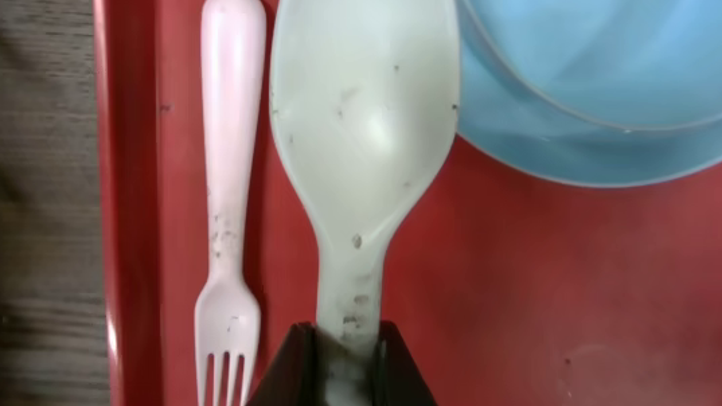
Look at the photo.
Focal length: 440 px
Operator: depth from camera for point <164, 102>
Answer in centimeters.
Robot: About 15.5 cm.
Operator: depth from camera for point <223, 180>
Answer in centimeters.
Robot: About 15.4 cm.
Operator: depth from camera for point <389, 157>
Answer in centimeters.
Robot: About 8.5 cm.
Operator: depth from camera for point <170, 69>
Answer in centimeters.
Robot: About 15.3 cm.
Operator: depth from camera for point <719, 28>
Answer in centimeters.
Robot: About 16.1 cm.
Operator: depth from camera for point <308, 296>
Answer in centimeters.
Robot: About 17.5 cm.
